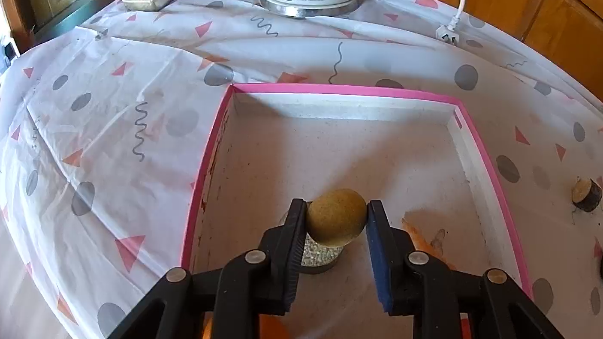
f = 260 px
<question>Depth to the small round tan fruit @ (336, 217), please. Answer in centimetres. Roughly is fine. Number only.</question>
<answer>10</answer>
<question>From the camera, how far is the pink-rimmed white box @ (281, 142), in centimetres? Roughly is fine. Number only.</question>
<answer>19</answer>
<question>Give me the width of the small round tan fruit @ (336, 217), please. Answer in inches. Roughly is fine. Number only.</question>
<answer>1</answer>
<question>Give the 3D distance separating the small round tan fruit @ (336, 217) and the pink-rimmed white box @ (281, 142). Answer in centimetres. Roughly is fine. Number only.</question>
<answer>10</answer>
